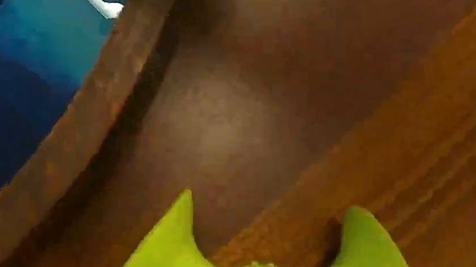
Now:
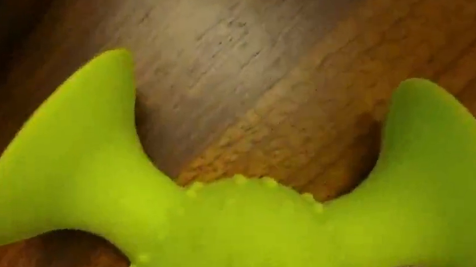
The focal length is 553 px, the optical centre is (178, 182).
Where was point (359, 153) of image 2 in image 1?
[326, 246]
